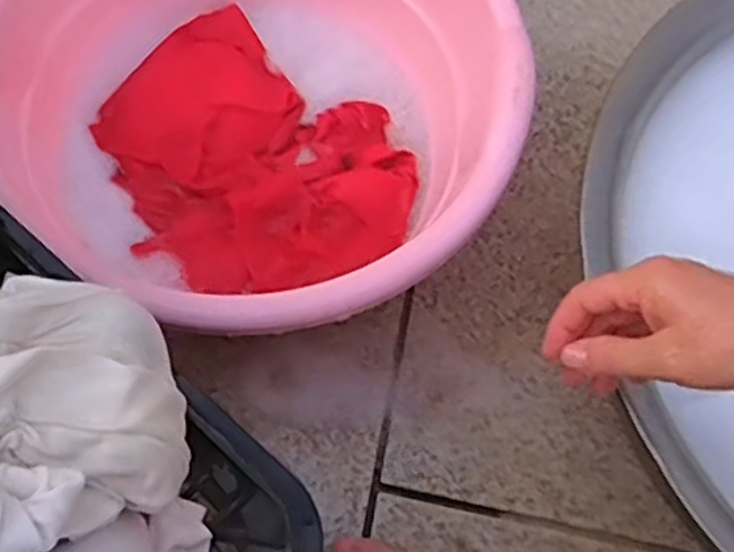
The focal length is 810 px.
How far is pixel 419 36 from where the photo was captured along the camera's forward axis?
2.210 feet

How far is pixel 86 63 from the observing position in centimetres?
65.1

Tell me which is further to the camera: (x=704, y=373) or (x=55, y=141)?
(x=55, y=141)

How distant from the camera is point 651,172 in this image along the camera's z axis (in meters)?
0.552

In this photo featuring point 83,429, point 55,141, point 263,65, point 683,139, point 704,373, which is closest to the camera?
point 83,429

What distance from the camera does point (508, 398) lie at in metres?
0.635

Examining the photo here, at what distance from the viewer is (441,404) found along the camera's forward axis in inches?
24.77

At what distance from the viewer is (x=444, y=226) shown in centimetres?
51.4

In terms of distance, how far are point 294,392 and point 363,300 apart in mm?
148

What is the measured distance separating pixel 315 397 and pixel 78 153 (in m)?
0.282

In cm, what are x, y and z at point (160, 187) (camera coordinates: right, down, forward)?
(-16.7, -7.1, 64.1)

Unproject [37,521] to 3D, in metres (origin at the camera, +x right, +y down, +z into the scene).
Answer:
(-0.101, 0.075, 0.234)

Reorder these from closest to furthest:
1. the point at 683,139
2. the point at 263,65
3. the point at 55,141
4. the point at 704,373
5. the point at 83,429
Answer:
the point at 83,429, the point at 704,373, the point at 683,139, the point at 55,141, the point at 263,65

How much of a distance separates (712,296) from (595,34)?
0.492m

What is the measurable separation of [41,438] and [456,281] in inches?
18.12

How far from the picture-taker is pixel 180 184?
643 mm

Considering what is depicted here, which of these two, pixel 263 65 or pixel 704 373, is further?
pixel 263 65

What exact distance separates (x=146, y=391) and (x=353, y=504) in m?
0.341

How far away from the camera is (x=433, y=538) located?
1.929 ft

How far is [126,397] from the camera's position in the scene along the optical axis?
0.890 ft

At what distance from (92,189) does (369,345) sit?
0.844 feet

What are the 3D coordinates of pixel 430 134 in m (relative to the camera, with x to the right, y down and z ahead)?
(0.049, -0.115, 0.684)

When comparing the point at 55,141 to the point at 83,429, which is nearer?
the point at 83,429
